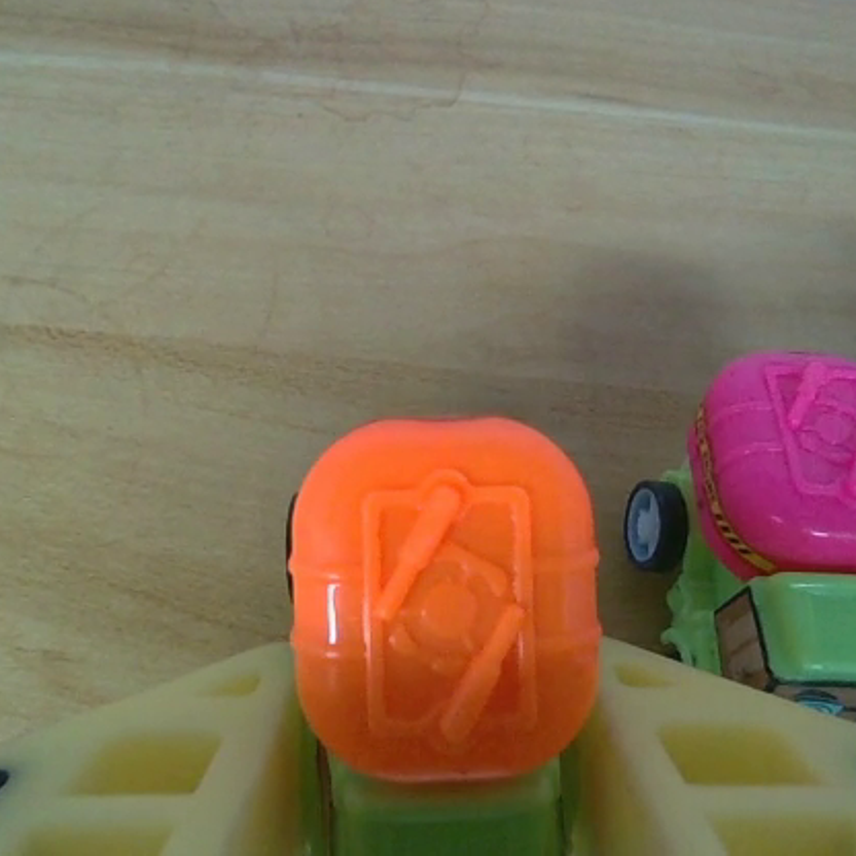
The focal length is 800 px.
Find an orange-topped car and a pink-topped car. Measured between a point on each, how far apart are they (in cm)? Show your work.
Orange-topped car: at (443, 536), depth ~ 6.4 cm
Pink-topped car: at (803, 480), depth ~ 9.3 cm
Offset across the image ~ 4.3 cm
Depth offset = 9.3 - 6.4 = 2.9 cm
Total distance = sqrt(offset across the image**2 + depth offset**2) = sqrt(4.3**2 + 2.9**2) = 5.2 cm
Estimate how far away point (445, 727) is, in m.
0.064
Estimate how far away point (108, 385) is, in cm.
13.3
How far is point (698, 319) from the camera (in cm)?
14.5
